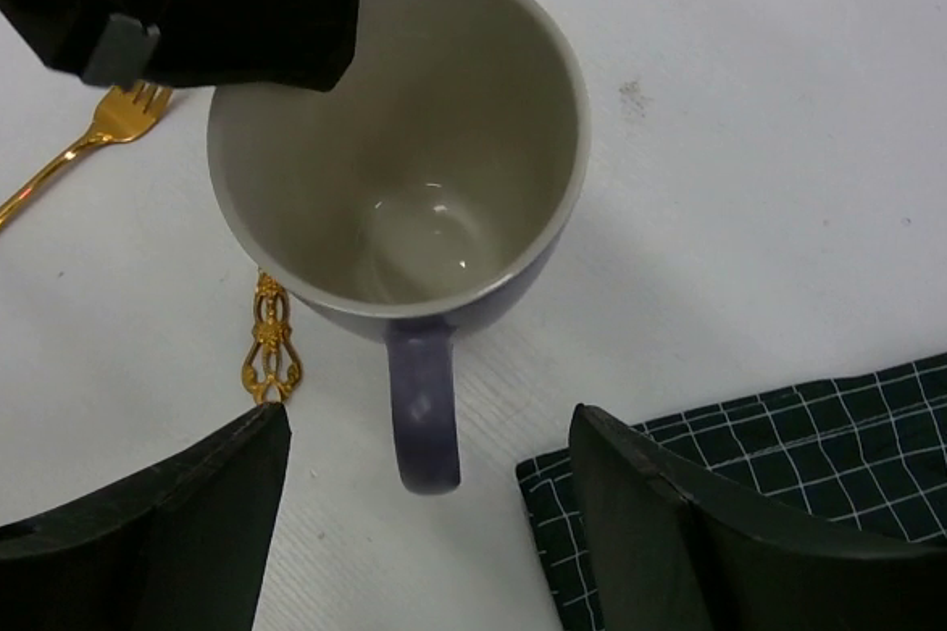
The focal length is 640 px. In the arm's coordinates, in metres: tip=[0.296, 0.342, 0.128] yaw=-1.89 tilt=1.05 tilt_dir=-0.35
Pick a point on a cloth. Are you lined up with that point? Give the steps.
Cloth: at (847, 451)
Going straight down, the gripper lands at: (425, 417)
Offset right in the picture ≈ 0.184 m
Offset up in the picture ≈ -0.009 m
Picture right, in the arm's axes = (cos(yaw), sin(yaw)) = (cos(-1.89), sin(-1.89)) = (-0.314, -0.949)
Picture up, in the arm's axes = (-sin(yaw), cos(yaw)) = (0.949, -0.314)
Move = offset right · picture right + offset up · picture up = 0.184 · (-0.314, -0.949) + (-0.009) · (0.949, -0.314) = (-0.066, -0.172) m
Target = tip + move = (0.296, 0.342) + (-0.066, -0.172) = (0.230, 0.170) m
Distance to move = √((-0.066)² + (-0.172)²) = 0.184 m
Lined up (within 0.02 m)? 0.184 ≥ 0.02, so no
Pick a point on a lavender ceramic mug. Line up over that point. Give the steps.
Lavender ceramic mug: at (404, 197)
Going straight down, the gripper lands at: (425, 417)
Offset right in the picture ≈ -0.006 m
Offset up in the picture ≈ 0.073 m
Picture right, in the arm's axes = (cos(yaw), sin(yaw)) = (cos(-1.89), sin(-1.89)) = (-0.314, -0.949)
Picture up, in the arm's axes = (-sin(yaw), cos(yaw)) = (0.949, -0.314)
Move = offset right · picture right + offset up · picture up = -0.006 · (-0.314, -0.949) + 0.073 · (0.949, -0.314) = (0.071, -0.017) m
Target = tip + move = (0.296, 0.342) + (0.071, -0.017) = (0.367, 0.325) m
Distance to move = √(0.071² + (-0.017)²) = 0.073 m
Lined up to begin with (within 0.02 m)? 0.073 ≥ 0.02, so no
